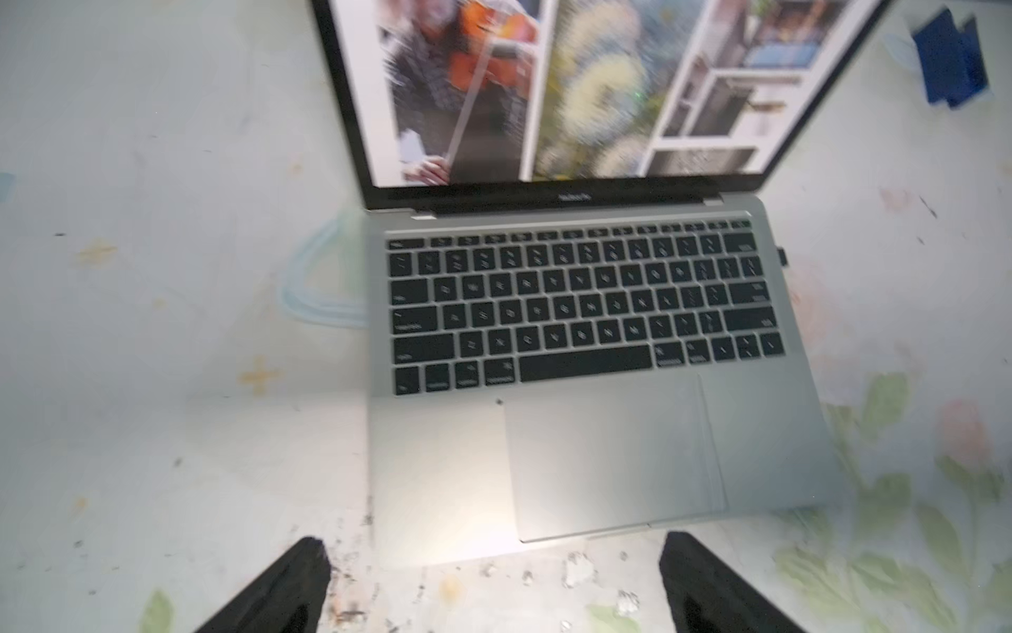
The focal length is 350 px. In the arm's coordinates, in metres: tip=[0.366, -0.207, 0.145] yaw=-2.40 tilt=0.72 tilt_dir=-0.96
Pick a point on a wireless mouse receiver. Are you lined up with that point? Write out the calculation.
Wireless mouse receiver: pixel (785, 257)
Spot straight below the gripper: (470, 479)
Offset right in the image: about 0.246 m
Offset up in the image: about 0.152 m
Image right, in the arm's axes = (cos(yaw), sin(yaw)) = (cos(-2.40), sin(-2.40)) = (-0.737, -0.675)
Image up, in the arm's axes = (-sin(yaw), cos(yaw)) = (0.675, -0.737)
Move = offset right * image right + offset up * image up = 0.246 * (-0.737, -0.675) + 0.152 * (0.675, -0.737) = (-0.079, -0.278) m
Target = tip + move = (0.366, -0.207) + (-0.079, -0.278) = (0.287, -0.485) m
Length of the move = sqrt((-0.079)^2 + (-0.278)^2) = 0.289 m
Lined up (within 0.02 m)? 0.289 >= 0.02, so no
